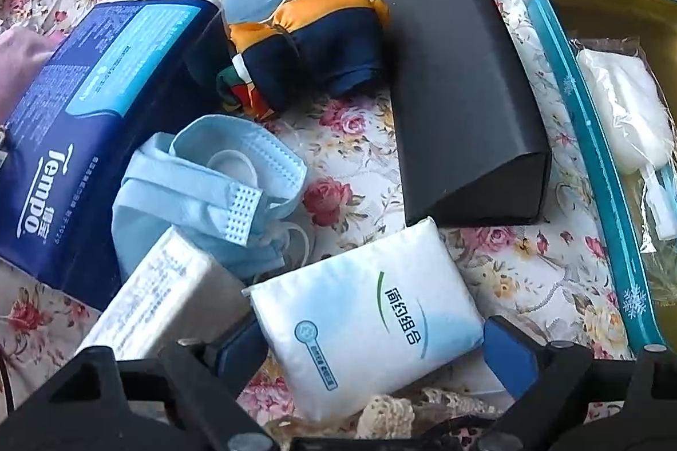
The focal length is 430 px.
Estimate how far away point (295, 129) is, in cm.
20.9
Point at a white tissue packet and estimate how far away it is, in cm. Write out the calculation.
Position in the image: (355, 325)
Endpoints: (341, 254), (400, 388)
Size in pixels = √((400 - 341)² + (388 - 254)²) = 146 px
Physical size ≈ 4.7 cm
Depth = focal length × physical size / size in pixels = 430 × 4.7 / 146 = 13.8 cm
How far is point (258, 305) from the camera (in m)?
0.126
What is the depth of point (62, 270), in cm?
12.3
